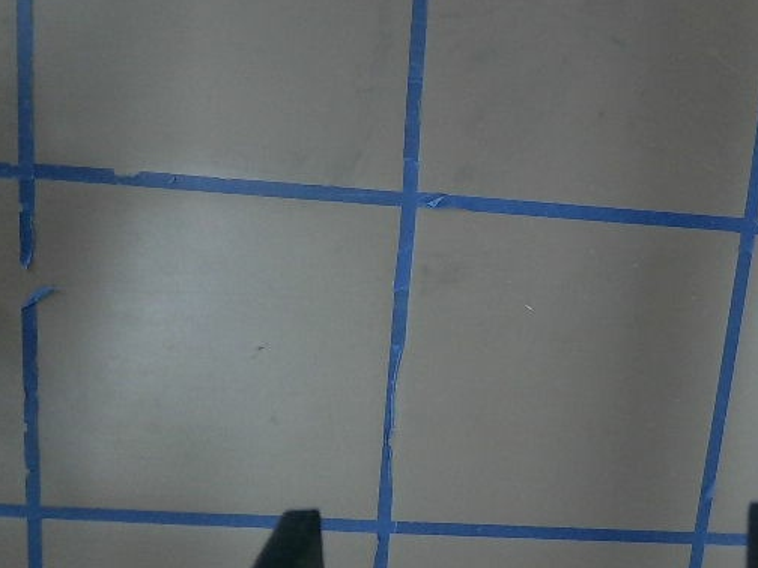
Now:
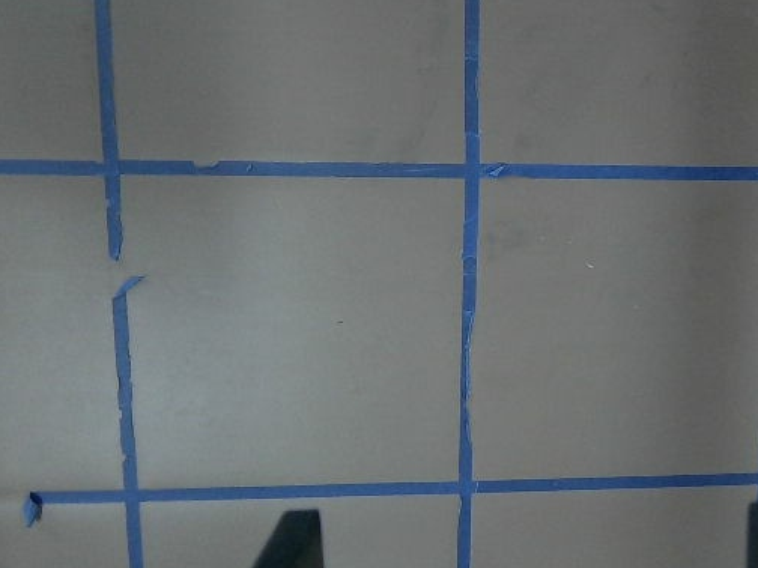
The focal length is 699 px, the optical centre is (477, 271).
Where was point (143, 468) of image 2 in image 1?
[47, 484]
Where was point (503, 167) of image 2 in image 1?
[442, 198]
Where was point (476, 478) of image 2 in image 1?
[395, 518]
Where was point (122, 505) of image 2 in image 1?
[24, 521]
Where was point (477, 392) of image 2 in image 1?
[402, 430]
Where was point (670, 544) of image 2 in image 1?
out of view
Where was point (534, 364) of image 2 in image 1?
[464, 405]
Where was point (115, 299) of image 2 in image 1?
[24, 309]
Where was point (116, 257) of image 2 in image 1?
[27, 265]
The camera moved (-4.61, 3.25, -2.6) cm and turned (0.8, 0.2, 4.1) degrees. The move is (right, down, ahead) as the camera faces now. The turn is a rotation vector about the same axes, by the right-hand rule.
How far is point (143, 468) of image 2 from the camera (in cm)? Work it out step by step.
Same point in image 1: (47, 484)
Lens distortion: small
With the camera's turn undone = (47, 484) rotated by (-0.8, -0.2, -4.1) degrees = (58, 526)
Parallax in x = 58 − 143 = -85 px
Pixels from centre = 58 − 477 = -419 px
Depth = (focal length × move right − pixels from centre × move ahead) / parallax = (699 × (-4.61) − (-419) × (-2.6)) / (-85) = (-3222.39 − 1089.4) / (-85) = -4311.79 / (-85) = 50.7 cm
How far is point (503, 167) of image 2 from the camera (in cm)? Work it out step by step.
Same point in image 1: (442, 198)
Lens distortion: small
With the camera's turn undone = (442, 198) rotated by (-0.8, -0.2, -4.1) degrees = (435, 211)
Parallax in x = 435 − 503 = -68 px
Pixels from centre = 435 − 477 = -42 px
Depth = (focal length × move right − pixels from centre × move ahead) / parallax = (699 × (-4.61) − (-42) × (-2.6)) / (-68) = (-3222.39 − 109.2) / (-68) = -3331.59 / (-68) = 49.0 cm
